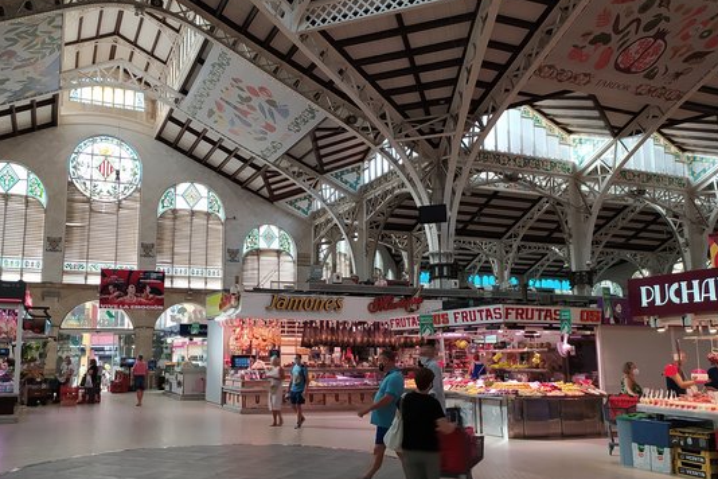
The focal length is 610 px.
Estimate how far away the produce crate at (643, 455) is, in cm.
807.0
